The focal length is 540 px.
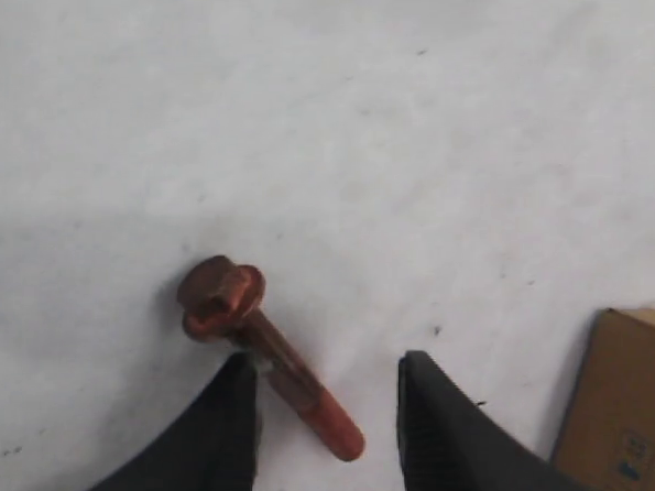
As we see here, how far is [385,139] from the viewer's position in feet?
0.407

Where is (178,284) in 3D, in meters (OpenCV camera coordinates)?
(-0.032, 0.008, 0.115)

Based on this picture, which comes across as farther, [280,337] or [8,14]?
[280,337]

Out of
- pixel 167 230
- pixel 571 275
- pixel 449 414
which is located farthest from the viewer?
pixel 571 275

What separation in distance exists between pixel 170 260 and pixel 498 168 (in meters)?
0.087

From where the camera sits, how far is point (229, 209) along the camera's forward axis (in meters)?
0.114

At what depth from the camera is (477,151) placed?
137mm

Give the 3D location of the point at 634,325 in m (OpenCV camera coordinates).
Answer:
(0.103, 0.027, 0.181)

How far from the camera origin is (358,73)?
0.378ft

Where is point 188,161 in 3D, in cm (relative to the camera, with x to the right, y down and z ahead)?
(-2.8, -1.7, 10.7)

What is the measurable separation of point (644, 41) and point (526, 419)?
124 mm

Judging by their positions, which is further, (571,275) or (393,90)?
(571,275)

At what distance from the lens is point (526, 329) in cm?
17.0

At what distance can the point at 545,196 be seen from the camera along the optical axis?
0.153 metres

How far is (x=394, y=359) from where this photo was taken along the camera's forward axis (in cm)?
10.2

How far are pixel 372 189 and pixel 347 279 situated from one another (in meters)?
0.023

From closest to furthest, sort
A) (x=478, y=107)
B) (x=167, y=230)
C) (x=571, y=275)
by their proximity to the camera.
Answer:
(x=167, y=230), (x=478, y=107), (x=571, y=275)

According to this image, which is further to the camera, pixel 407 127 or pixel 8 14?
pixel 407 127

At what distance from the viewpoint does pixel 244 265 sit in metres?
0.112

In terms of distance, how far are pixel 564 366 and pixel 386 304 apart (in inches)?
3.21

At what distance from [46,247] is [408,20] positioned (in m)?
0.087

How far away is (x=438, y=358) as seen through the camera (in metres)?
0.157

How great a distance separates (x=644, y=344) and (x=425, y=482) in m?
0.131
